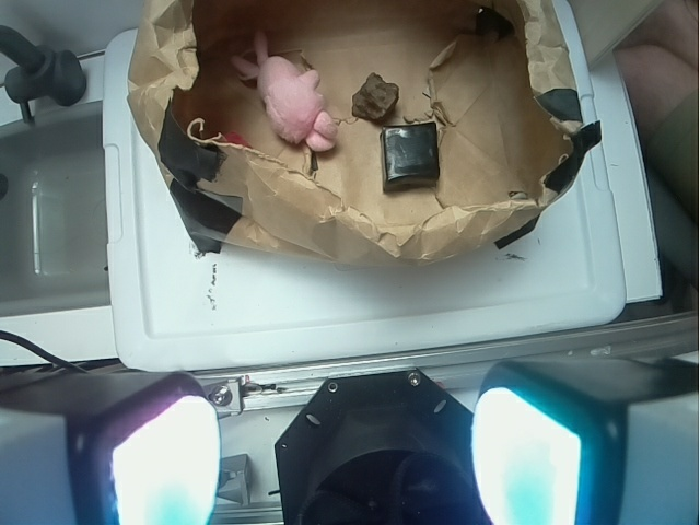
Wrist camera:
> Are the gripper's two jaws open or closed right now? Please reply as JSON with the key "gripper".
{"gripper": "open"}
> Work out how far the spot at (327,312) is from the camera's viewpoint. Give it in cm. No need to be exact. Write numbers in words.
twenty-eight centimetres
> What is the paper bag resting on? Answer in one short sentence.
The paper bag is resting on a white plastic surface that looks like a bin lid.
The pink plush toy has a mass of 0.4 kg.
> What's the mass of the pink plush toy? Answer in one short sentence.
The pink plush toy has a mass of 0.4 kg.
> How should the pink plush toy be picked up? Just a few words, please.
Squeeze gently around its soft body.
